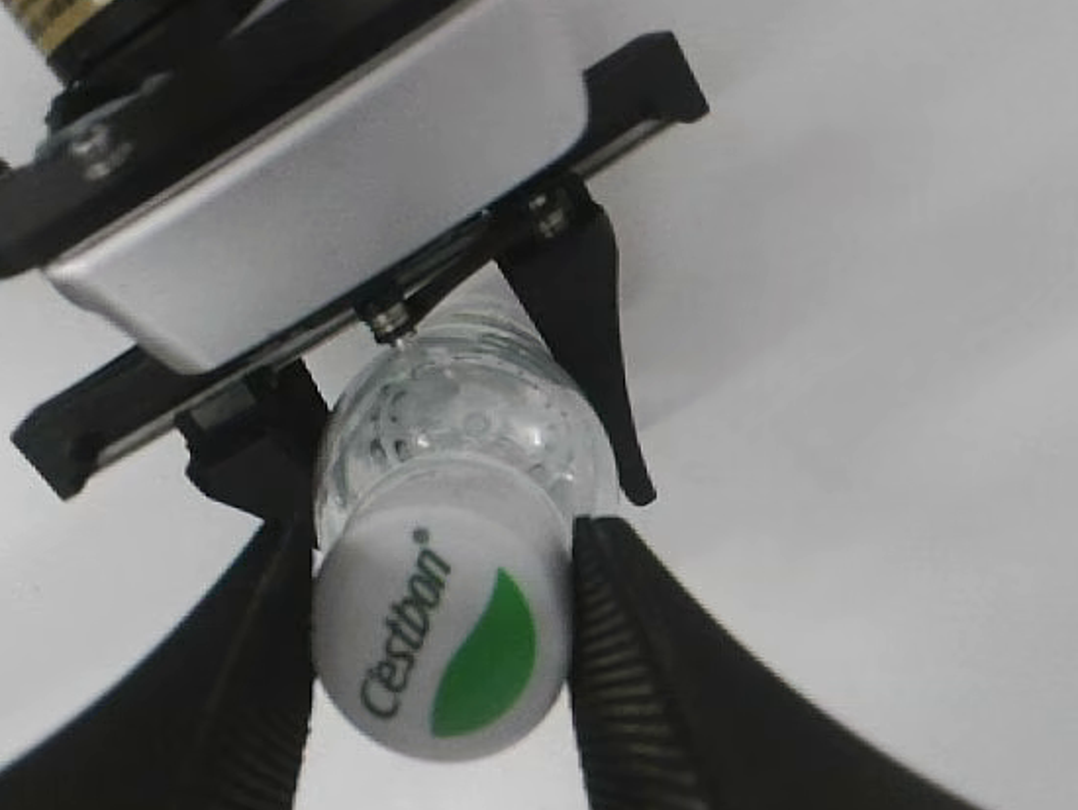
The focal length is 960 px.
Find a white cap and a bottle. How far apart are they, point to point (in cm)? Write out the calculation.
White cap: pixel (443, 587), depth ≈ 10.7 cm
Bottle: pixel (400, 616), depth ≈ 10.8 cm
Difference in the image plane ≈ 0.6 cm
Depth difference = 10.8 − 10.7 = 0.1 cm
Total distance = √(difference in the image plane² + depth difference²) = √(0.6² + 0.1²) = 0.6 cm
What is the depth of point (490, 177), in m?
0.118
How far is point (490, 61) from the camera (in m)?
0.110
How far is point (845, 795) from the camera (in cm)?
6.6
